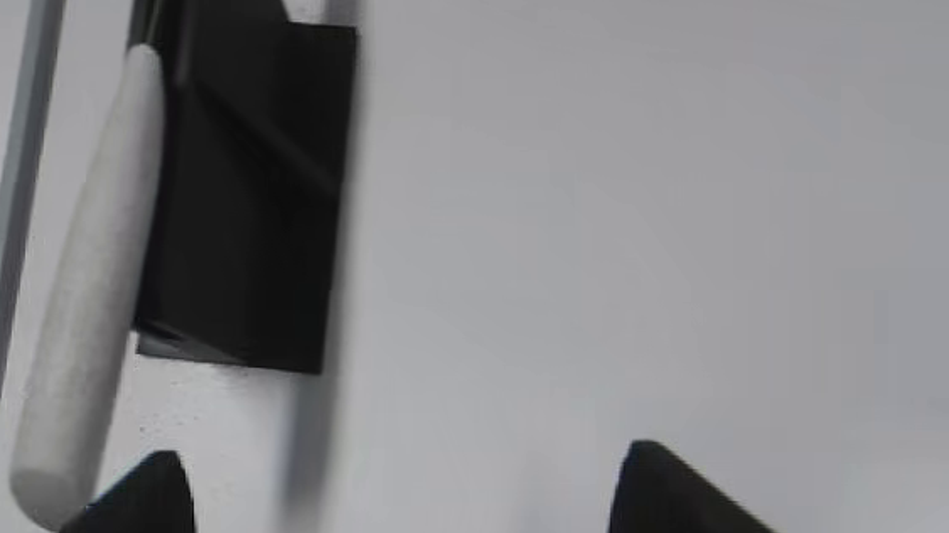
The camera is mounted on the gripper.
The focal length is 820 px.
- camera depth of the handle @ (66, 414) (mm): 197
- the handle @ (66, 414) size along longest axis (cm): 12.9
